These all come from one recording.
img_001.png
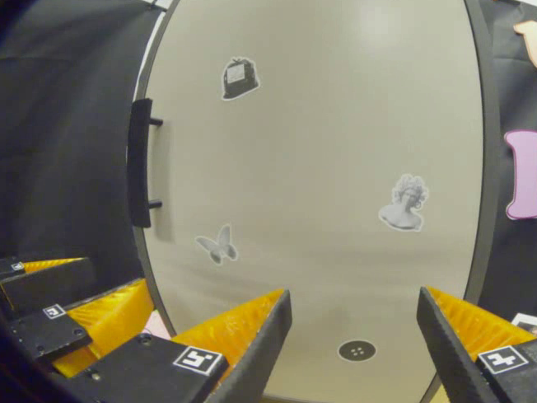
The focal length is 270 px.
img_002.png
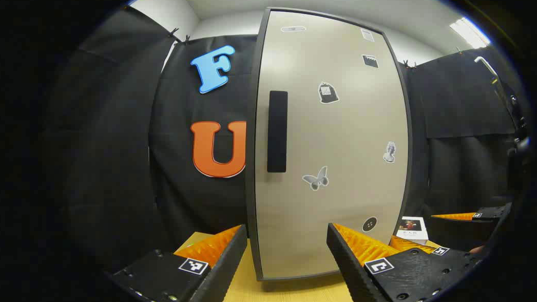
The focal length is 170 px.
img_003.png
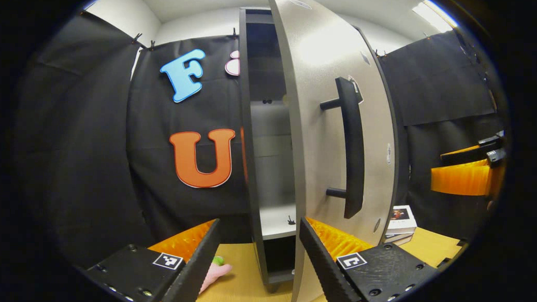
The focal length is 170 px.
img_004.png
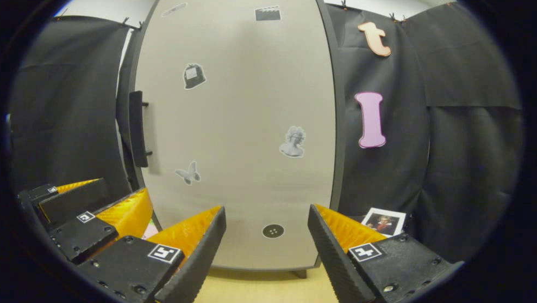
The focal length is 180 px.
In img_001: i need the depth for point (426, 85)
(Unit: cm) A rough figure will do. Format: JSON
{"result_cm": 16}
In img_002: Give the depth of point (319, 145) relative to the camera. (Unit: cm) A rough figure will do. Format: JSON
{"result_cm": 28}
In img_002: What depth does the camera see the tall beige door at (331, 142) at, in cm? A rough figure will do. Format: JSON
{"result_cm": 28}
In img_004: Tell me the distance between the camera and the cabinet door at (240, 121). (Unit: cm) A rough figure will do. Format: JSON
{"result_cm": 25}
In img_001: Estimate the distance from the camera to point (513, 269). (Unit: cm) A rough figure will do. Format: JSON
{"result_cm": 61}
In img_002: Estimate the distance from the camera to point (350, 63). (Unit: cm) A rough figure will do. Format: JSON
{"result_cm": 28}
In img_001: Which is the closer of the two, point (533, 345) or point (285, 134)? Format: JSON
{"result": "point (533, 345)"}
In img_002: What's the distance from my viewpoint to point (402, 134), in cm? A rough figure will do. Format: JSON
{"result_cm": 29}
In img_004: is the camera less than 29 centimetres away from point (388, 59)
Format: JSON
{"result": false}
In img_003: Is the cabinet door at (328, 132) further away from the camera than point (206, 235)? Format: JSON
{"result": true}
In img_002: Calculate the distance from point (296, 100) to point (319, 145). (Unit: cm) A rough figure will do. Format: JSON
{"result_cm": 10}
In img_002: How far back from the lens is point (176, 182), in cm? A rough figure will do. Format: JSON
{"result_cm": 74}
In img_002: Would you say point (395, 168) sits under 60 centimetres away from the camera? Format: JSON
{"result": true}
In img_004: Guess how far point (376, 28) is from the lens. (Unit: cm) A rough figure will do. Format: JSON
{"result_cm": 66}
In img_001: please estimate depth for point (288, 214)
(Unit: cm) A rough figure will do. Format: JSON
{"result_cm": 23}
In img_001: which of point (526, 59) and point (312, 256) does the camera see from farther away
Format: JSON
{"result": "point (526, 59)"}
